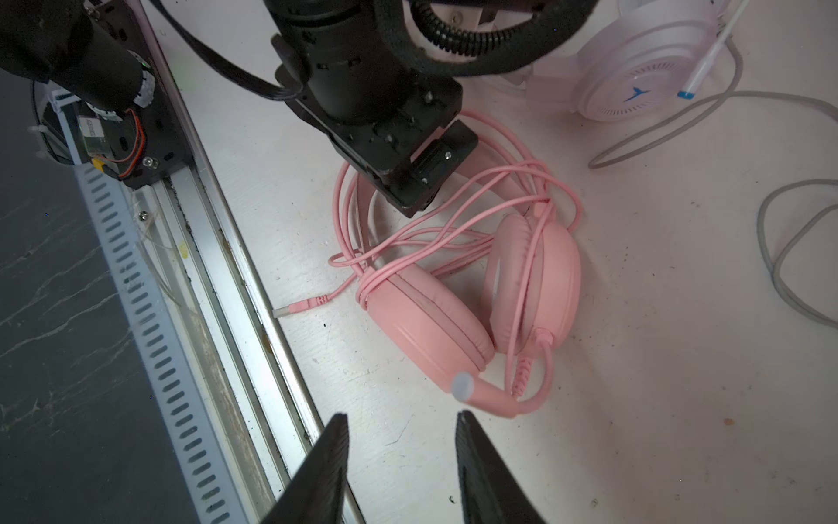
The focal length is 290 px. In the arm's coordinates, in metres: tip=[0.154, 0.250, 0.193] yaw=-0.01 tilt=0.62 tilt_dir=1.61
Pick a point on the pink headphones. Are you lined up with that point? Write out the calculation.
Pink headphones: at (431, 326)
Going straight down, the gripper lands at: (406, 348)
Error right in the image ≈ 0.017 m
Error up in the image ≈ 0.024 m
Image right, in the arm's axes = (cos(yaw), sin(yaw)) = (cos(-0.01), sin(-0.01)) = (1.000, -0.010)
Image up, in the arm's axes = (-sin(yaw), cos(yaw)) = (0.010, 1.000)
Move = error right · image right + error up · image up = 0.017 · (1.000, -0.010) + 0.024 · (0.010, 1.000) = (0.017, 0.024) m
Target = tip + move = (0.154, 0.250) + (0.017, 0.024) = (0.171, 0.274) m
Length of the move = √(0.017² + 0.024²) = 0.029 m
Lined up (within 0.02 m)? 0.029 ≥ 0.02, so no
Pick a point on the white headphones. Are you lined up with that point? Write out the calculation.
White headphones: at (635, 82)
Going straight down, the gripper lands at: (406, 348)
Error right in the image ≈ 0.184 m
Error up in the image ≈ 0.198 m
Image right, in the arm's axes = (cos(yaw), sin(yaw)) = (cos(-0.01), sin(-0.01)) = (1.000, -0.010)
Image up, in the arm's axes = (-sin(yaw), cos(yaw)) = (0.010, 1.000)
Move = error right · image right + error up · image up = 0.184 · (1.000, -0.010) + 0.198 · (0.010, 1.000) = (0.186, 0.196) m
Target = tip + move = (0.154, 0.250) + (0.186, 0.196) = (0.340, 0.446) m
Length of the move = √(0.186² + 0.196²) = 0.270 m
Lined up (within 0.02 m)? 0.270 ≥ 0.02, so no
